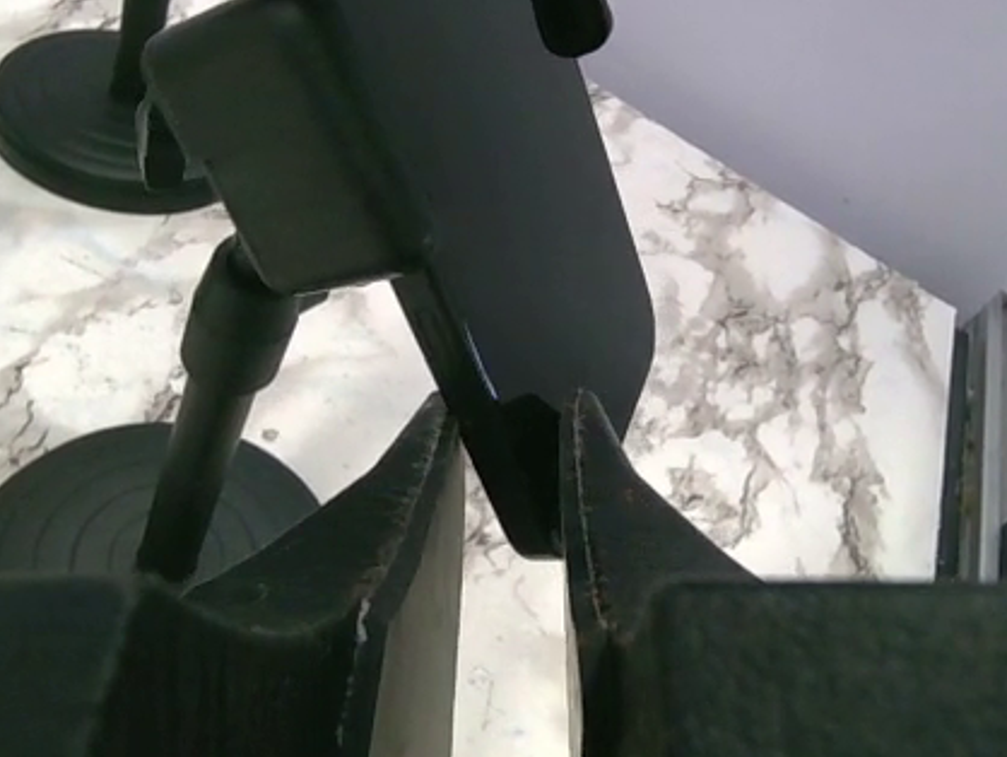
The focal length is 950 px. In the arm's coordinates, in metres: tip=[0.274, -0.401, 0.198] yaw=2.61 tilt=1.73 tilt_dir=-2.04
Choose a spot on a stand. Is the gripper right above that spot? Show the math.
Stand: pixel (63, 92)
Going straight down, the gripper lands at: (514, 415)
Error right in the picture ~ -0.157 m
Error up in the picture ~ 0.259 m
Picture right, in the arm's axes = (cos(yaw), sin(yaw)) = (cos(2.61), sin(2.61)) = (-0.862, 0.507)
Picture up, in the arm's axes = (-sin(yaw), cos(yaw)) = (-0.507, -0.862)
Move = error right * picture right + error up * picture up = -0.157 * (-0.862, 0.507) + 0.259 * (-0.507, -0.862) = (0.004, -0.303) m
New position = tip + move = (0.274, -0.401) + (0.004, -0.303) = (0.278, -0.704) m
Distance to move = sqrt(0.004**2 + (-0.303)**2) = 0.303 m
Lined up (within 0.02 m)? 0.303 >= 0.02, so no
